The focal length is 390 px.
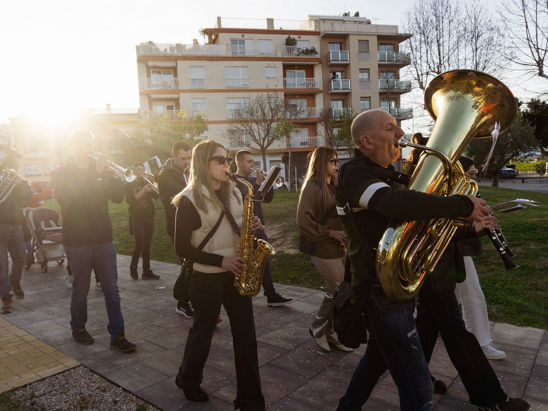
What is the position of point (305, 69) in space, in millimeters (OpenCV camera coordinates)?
(3181, -13828, 40217)

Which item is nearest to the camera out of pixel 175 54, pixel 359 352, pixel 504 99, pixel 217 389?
pixel 504 99

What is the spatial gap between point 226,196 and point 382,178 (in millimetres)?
1287

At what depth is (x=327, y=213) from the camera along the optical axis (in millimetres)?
4028

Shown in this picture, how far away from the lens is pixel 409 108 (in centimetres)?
3901

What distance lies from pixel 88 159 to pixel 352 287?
3462 millimetres

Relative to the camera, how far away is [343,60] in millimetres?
39652

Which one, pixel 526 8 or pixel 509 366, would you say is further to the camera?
pixel 526 8

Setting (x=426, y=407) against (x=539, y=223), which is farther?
(x=539, y=223)

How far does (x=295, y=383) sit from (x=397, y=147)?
220cm

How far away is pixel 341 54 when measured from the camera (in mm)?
39611

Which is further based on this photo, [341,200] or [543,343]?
[543,343]

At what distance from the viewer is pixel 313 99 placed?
40.2m

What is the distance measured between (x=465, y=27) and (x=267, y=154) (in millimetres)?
21965

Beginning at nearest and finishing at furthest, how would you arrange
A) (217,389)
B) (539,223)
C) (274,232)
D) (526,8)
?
(217,389) < (539,223) < (274,232) < (526,8)

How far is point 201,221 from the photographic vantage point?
2.90 meters

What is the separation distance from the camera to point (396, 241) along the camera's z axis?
2.04 meters

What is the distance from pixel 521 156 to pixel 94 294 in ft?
111

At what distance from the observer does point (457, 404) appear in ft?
9.80

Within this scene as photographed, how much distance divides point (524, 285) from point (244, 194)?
13.6 feet

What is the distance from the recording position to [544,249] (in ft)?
21.2

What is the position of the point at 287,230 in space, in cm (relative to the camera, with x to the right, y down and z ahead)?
(33, 62, 1002)

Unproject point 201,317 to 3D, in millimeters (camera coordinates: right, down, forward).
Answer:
(-546, 838, 2931)
